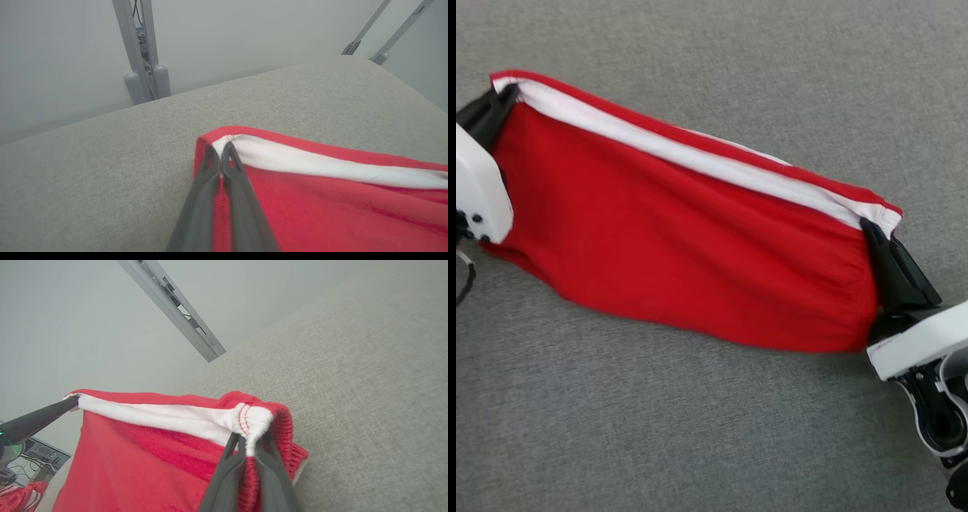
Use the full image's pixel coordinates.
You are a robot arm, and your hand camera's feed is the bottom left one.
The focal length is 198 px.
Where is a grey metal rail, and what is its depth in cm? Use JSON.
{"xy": [172, 304], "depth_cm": 54.2}
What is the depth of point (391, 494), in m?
0.083
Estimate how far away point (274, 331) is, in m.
0.280
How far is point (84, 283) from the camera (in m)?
0.496
